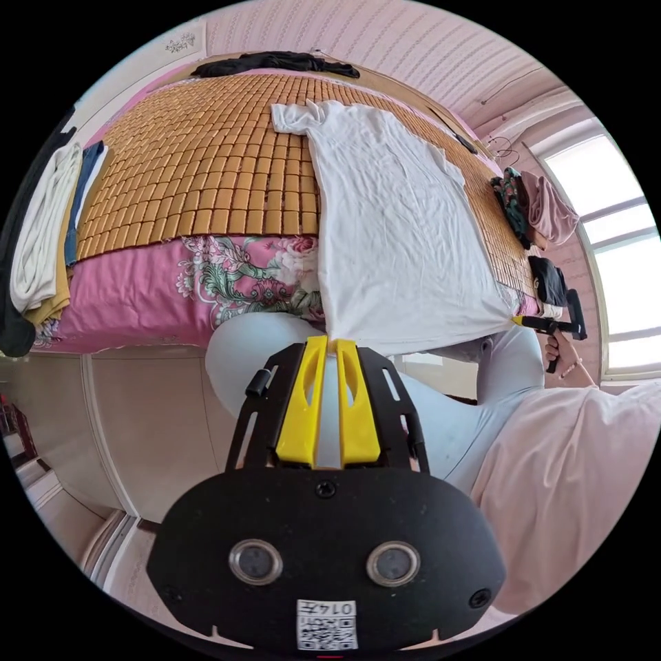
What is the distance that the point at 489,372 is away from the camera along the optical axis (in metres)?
0.413

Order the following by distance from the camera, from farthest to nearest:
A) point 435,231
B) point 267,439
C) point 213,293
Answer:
point 435,231 → point 213,293 → point 267,439

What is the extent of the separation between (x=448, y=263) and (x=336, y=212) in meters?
0.246

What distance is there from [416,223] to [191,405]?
0.989m

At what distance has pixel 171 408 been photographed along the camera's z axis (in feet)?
2.078

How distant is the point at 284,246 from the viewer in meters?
0.252

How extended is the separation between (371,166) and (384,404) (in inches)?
17.35

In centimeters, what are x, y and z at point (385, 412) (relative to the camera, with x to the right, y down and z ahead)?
(2.2, 3.1, 7.6)

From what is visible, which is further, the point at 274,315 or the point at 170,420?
the point at 170,420

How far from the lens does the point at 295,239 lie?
257mm

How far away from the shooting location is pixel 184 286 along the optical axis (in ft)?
0.699

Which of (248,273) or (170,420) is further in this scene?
(170,420)

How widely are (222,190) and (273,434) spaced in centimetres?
33.9

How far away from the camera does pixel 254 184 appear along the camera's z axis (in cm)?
24.1

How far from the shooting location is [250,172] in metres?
0.238

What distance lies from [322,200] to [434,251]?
23.2 cm

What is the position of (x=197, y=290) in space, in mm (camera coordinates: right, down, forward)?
(-182, -63, 219)

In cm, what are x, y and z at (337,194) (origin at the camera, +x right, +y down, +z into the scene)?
(0.6, -23.8, 27.4)

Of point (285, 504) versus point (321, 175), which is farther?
point (321, 175)

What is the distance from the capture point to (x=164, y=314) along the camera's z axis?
0.217 metres

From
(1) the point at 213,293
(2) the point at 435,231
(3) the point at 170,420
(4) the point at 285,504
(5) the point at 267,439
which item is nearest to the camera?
(4) the point at 285,504

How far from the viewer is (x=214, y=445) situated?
680 millimetres

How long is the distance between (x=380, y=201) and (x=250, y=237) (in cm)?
23.8
